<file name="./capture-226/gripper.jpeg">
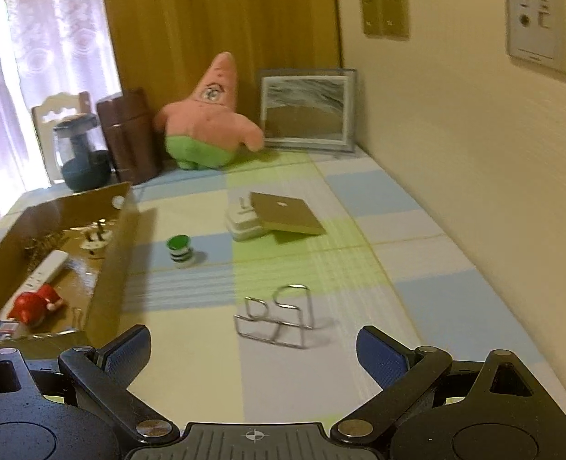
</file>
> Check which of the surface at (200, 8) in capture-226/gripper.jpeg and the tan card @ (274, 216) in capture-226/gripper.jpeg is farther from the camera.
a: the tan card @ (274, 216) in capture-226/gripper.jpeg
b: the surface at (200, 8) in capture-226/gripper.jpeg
b: the surface at (200, 8) in capture-226/gripper.jpeg
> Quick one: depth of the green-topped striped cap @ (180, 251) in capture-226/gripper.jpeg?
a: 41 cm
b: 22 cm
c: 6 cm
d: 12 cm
a: 41 cm
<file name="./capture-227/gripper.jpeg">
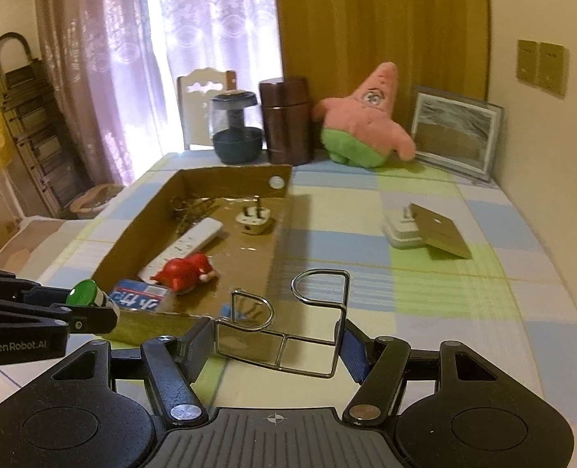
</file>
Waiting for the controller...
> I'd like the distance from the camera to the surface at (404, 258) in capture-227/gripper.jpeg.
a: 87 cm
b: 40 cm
b: 40 cm
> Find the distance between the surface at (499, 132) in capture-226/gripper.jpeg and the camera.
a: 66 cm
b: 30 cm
b: 30 cm
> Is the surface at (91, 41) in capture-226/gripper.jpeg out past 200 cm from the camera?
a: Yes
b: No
b: No
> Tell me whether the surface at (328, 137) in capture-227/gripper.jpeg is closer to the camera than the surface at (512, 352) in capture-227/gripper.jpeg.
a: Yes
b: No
b: No
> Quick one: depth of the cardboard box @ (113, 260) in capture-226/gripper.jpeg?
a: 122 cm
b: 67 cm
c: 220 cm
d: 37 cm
d: 37 cm
